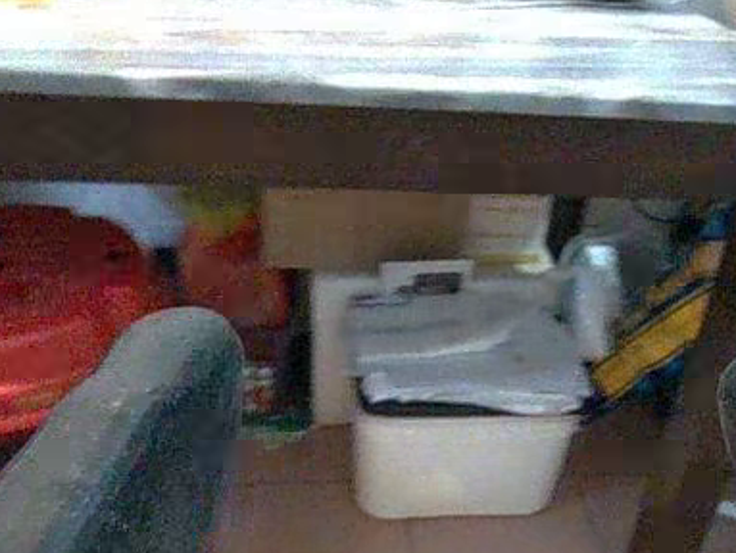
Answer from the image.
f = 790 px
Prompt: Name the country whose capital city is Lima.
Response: Peru

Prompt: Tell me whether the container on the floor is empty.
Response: No, it isn't.

Prompt: From this vantage point, how far off is point (681,275) in centimeters?
Response: about 105.9 centimetres

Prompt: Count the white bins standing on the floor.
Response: One

Prompt: How do point (191,527) and point (652,515) compare, which is closer to the camera?
Response: point (191,527)

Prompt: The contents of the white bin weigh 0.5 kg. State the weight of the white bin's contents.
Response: The contents of the white bin weigh 0.5 kg.

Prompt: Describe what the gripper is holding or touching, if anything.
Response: The gripper doesn't appear to be holding or touching anything.

Prompt: Need to know the nearer one: point (204,72) or the white bin at pixel (458,404).
Response: point (204,72)

